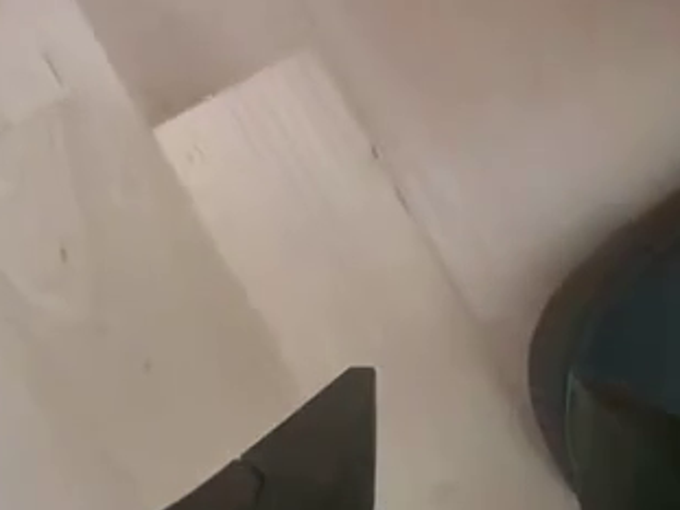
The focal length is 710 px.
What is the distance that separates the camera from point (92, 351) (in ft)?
0.62

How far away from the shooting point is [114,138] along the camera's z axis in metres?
0.18

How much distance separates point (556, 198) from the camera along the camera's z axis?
18.5cm

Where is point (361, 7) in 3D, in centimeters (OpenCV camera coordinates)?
(0.6, -6.3, 18.3)

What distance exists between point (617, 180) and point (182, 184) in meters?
0.11

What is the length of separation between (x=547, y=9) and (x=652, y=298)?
0.08 metres

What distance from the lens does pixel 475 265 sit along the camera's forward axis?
0.609 ft

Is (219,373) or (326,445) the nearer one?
(326,445)

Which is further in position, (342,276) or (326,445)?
(342,276)

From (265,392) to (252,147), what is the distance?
0.208ft

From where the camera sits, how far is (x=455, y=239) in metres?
0.18

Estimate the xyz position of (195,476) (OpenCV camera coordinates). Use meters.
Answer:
(-0.037, 0.058, 0.189)

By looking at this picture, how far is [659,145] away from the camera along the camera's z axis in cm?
18.4

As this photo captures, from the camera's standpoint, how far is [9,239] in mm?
187

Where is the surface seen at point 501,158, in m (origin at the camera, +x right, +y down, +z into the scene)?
(0.043, -0.025, 0.184)

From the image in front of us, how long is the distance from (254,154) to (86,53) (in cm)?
4.8

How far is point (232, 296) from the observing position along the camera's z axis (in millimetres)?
187

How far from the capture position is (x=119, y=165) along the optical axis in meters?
0.19

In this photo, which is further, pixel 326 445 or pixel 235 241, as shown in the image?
pixel 235 241

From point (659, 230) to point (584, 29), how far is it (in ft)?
0.19

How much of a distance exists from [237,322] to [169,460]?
4.0cm
